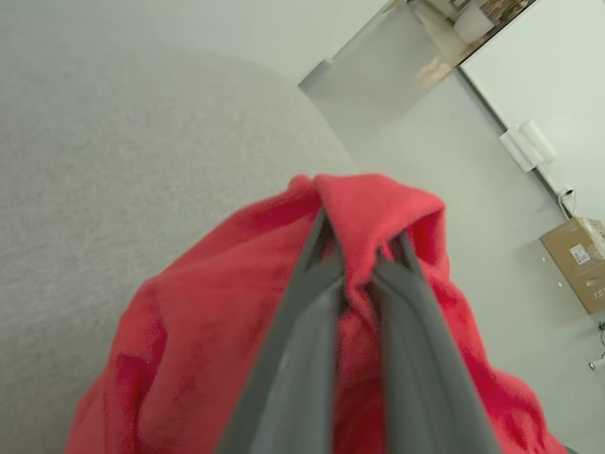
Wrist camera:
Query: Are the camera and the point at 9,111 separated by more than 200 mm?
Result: Yes.
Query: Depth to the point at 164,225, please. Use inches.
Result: 12.3 in.
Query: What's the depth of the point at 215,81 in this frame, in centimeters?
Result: 46.6 cm.
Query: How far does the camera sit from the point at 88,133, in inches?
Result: 12.2 in.
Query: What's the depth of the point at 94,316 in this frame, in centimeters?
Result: 24.9 cm.
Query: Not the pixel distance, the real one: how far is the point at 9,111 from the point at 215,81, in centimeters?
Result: 22.4 cm.
